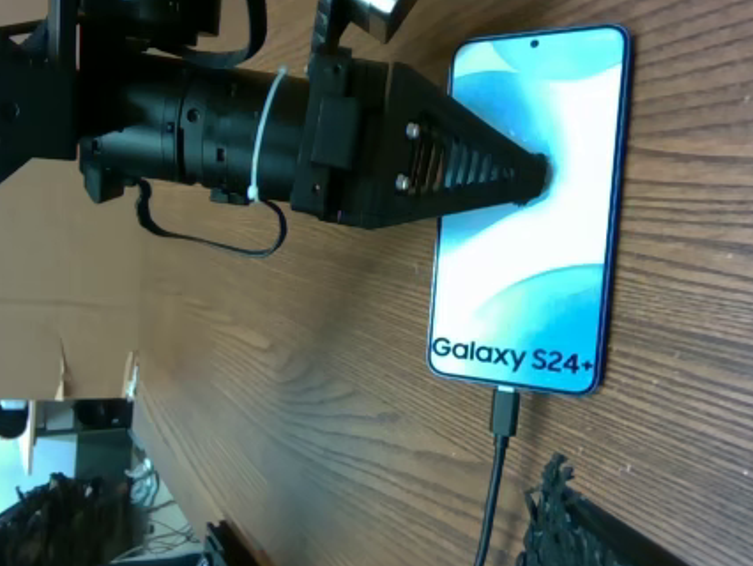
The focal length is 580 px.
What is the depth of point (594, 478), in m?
0.25
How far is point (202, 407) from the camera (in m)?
0.66
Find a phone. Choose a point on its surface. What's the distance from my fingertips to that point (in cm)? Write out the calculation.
Where the fingertips would meet: pixel (317, 511), depth: about 9.5 cm
Phone: pixel (525, 255), depth: about 26.6 cm
Forward = object depth - fingertip depth = 26.6 - 9.5 = 17.1 cm
Right of the fingertips: about 9.6 cm
Down from the fingertips: about -5.5 cm
Straight-line distance = sqrt(forward^2 + right^2 + down^2) = sqrt(17.1^2 + 9.6^2 + (-5.5)^2) = 20.4 cm
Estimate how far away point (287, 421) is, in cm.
48.7
